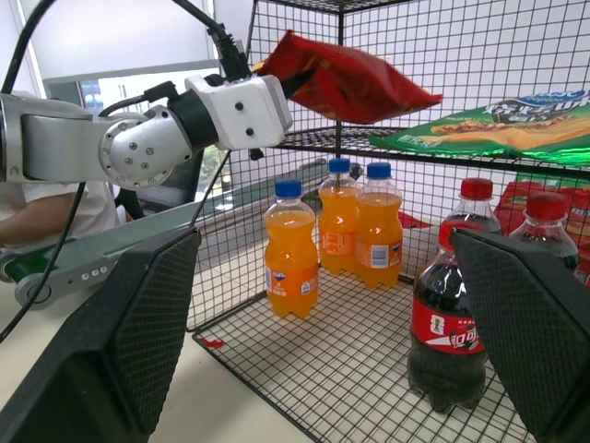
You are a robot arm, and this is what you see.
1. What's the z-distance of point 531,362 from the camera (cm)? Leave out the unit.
6.9
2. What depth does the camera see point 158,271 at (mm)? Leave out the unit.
72
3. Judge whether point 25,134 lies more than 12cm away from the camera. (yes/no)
yes
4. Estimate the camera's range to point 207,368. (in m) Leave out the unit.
0.357
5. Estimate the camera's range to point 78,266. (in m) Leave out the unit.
0.425
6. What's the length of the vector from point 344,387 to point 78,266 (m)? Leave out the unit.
0.327
